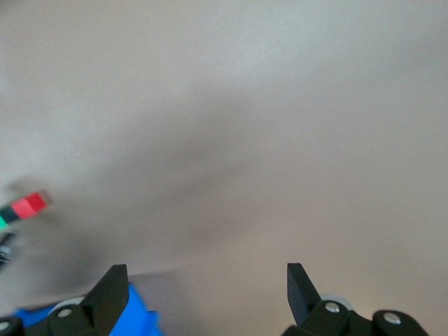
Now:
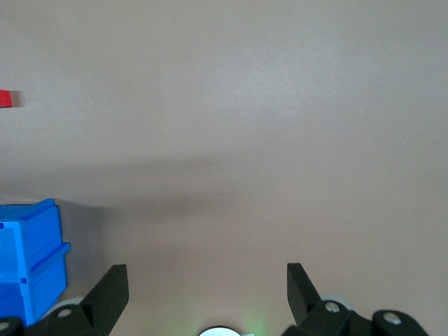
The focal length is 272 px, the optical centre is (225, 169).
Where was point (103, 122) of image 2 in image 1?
[141, 189]
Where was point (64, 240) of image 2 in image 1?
[149, 309]
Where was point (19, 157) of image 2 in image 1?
[75, 250]
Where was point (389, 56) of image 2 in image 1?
out of view
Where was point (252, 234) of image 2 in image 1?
[341, 248]
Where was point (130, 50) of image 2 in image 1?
[139, 104]
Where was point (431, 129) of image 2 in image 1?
out of view
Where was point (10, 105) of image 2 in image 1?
[45, 205]
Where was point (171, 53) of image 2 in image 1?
[184, 89]
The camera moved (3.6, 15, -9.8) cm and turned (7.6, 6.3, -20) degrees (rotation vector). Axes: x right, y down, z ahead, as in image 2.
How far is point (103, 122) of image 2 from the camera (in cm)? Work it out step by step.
Match in image 1: (141, 189)
Lens distortion: small
Corrected for the turn = (141, 189) rotated by (-7.6, -6.3, 20) degrees = (98, 190)
Disparity in y = 190 - 122 = 68 px
Pixels from centre = 190 - 169 = 21 px
Depth = (focal length × move down - pixels from centre × move ahead) / disparity = (272 × 15 - 21 × (-9.8)) / 68 = (4080 - (-205.8)) / 68 = 4285.8 / 68 = 63.0 cm
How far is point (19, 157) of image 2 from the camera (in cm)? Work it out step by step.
Match in image 1: (75, 250)
Lens distortion: small
Corrected for the turn = (75, 250) rotated by (-7.6, -6.3, 20) degrees = (-1, 229)
Disparity in y = 229 - 157 = 72 px
Pixels from centre = 229 - 169 = 60 px
Depth = (focal length × move down - pixels from centre × move ahead) / disparity = (272 × 15 - 60 × (-9.8)) / 72 = (4080 - (-588)) / 72 = 4668 / 72 = 64.8 cm
